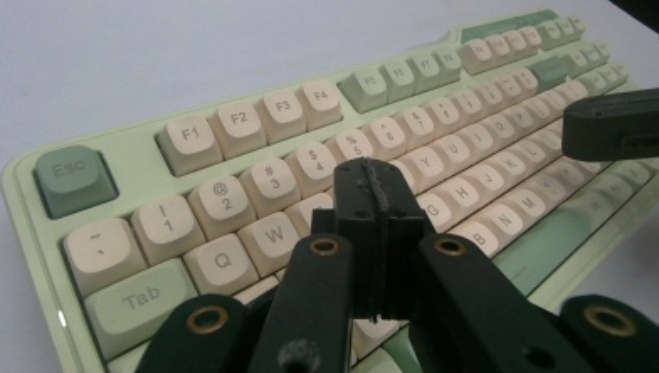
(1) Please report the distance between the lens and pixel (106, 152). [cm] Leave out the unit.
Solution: 12.4
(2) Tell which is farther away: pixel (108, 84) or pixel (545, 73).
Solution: pixel (545, 73)
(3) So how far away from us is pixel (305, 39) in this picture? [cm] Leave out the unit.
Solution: 24.0
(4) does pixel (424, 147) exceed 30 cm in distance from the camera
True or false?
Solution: false
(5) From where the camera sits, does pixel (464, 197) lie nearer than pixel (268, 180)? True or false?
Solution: false
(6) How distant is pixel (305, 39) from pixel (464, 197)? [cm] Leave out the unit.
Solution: 15.2
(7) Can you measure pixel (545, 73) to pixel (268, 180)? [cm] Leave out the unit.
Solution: 19.2
